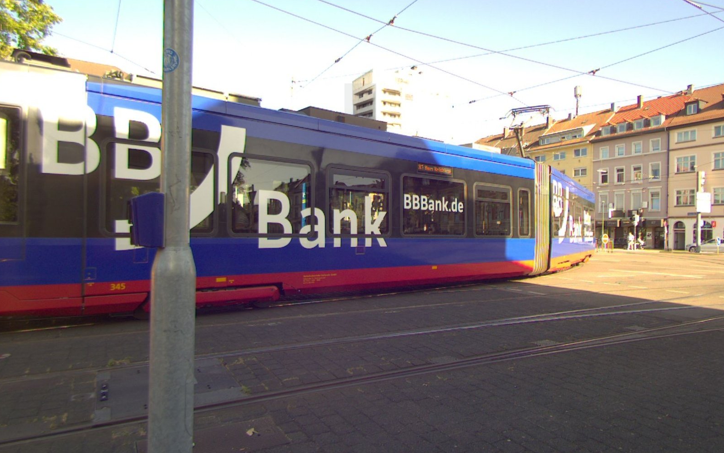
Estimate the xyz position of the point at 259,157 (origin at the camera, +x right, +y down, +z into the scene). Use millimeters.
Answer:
(-1669, -1073, 7300)

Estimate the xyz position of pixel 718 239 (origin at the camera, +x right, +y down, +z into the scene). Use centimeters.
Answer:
(3285, 110, 4075)

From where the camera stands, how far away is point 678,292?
32.7ft

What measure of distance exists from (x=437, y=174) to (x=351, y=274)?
3.04m

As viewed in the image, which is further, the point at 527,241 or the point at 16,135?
the point at 527,241

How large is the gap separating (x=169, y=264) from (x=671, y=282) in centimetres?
1245

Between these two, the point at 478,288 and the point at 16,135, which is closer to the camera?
the point at 16,135

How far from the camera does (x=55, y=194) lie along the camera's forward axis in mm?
5659

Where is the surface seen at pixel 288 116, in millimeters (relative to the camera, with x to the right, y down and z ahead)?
(-1256, -1791, 7639)

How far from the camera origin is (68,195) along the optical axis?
5.70 metres

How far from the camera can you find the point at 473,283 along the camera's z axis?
1109 cm

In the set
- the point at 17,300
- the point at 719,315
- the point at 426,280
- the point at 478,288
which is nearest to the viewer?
the point at 17,300

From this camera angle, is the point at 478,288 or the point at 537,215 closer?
the point at 478,288

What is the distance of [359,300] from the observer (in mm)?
8384

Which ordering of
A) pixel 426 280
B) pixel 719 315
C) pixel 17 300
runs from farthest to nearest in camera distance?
pixel 426 280
pixel 719 315
pixel 17 300

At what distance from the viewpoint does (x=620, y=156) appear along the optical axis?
194 ft

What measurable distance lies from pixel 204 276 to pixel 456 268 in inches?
227

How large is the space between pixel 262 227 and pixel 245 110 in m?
1.82

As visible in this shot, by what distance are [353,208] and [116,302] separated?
4.22 m

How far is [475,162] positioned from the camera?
10.7 metres

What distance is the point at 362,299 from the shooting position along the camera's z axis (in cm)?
853

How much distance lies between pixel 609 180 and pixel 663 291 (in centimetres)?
5764

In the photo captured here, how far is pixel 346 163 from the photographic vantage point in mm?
8460
